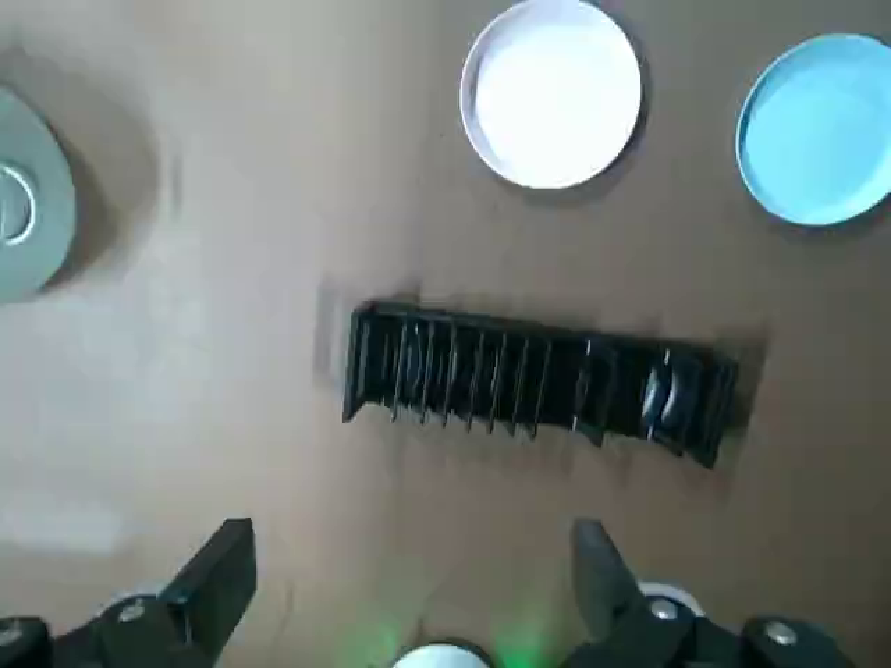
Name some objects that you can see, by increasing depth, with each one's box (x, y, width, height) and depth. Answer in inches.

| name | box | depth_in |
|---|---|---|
| gray-green round lid | [0, 86, 75, 217] | 20.5 |
| white plate | [459, 0, 183, 189] | 22.2 |
| light blue plate | [736, 35, 155, 192] | 22.2 |
| black plastic dish rack | [344, 301, 392, 167] | 23.5 |

